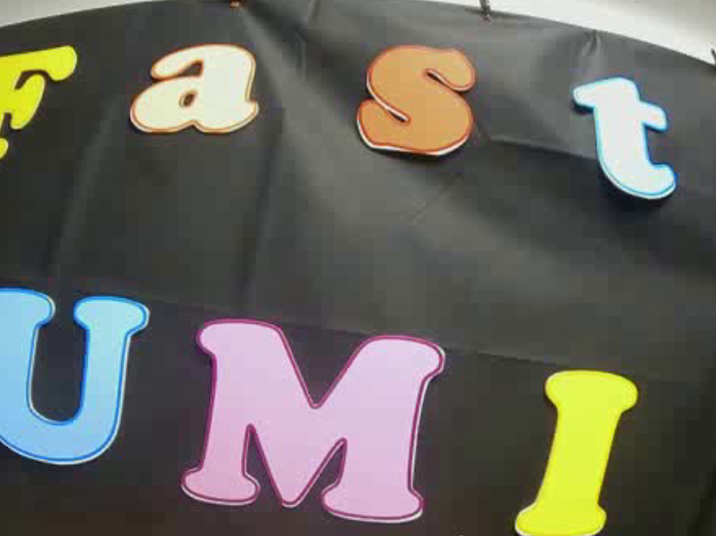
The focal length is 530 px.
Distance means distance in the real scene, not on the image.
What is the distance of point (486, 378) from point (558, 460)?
0.596 ft

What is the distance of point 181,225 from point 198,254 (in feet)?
0.209

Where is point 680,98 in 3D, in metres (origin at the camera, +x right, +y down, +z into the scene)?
(0.640, -0.410, 0.876)

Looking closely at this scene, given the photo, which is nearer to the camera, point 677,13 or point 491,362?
point 491,362

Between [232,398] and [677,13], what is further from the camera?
[677,13]

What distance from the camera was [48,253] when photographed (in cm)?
78.9

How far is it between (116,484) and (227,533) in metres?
0.194

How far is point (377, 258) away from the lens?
0.777 m

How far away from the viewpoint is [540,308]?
2.482ft

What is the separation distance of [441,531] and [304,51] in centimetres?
93.2

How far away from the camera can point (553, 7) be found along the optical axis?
975 millimetres

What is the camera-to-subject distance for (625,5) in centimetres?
99.5

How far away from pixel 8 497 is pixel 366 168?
2.855 ft

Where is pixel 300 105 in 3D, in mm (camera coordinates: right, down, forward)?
(-90, -315, 853)

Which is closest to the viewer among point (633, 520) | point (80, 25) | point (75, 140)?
point (633, 520)

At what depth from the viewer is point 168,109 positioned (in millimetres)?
865

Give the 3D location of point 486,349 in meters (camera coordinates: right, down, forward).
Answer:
(0.185, 0.129, 0.739)

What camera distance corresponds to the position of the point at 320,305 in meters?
0.758

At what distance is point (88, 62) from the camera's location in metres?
0.901

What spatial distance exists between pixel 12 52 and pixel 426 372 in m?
1.153

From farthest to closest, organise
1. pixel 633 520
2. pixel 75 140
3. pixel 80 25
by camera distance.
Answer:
pixel 80 25
pixel 75 140
pixel 633 520

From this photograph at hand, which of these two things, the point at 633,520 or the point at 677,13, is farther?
the point at 677,13

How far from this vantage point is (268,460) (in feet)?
2.279
